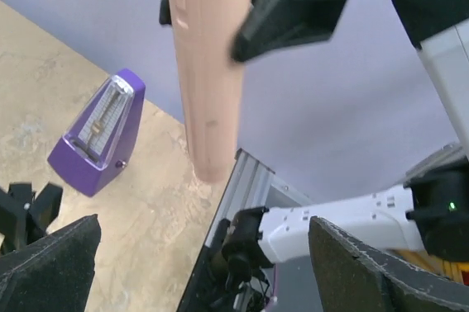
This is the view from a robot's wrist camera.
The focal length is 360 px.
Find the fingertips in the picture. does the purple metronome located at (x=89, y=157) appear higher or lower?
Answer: higher
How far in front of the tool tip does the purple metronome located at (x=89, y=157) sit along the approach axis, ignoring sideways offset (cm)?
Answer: 28.0cm
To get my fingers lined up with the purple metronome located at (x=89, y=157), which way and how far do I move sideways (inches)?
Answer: left by 7.4in
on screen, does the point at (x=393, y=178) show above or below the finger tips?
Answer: above
